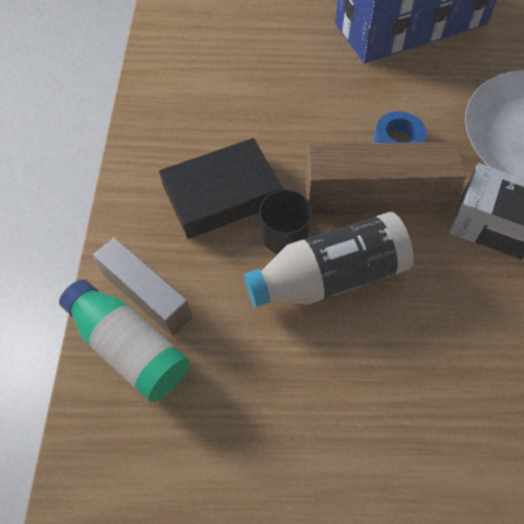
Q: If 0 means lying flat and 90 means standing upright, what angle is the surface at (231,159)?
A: 0 deg
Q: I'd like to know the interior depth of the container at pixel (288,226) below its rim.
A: 4 centimeters
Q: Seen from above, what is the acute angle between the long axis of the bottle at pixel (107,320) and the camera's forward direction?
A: 45 deg
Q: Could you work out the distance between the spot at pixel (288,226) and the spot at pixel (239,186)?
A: 6 centimeters
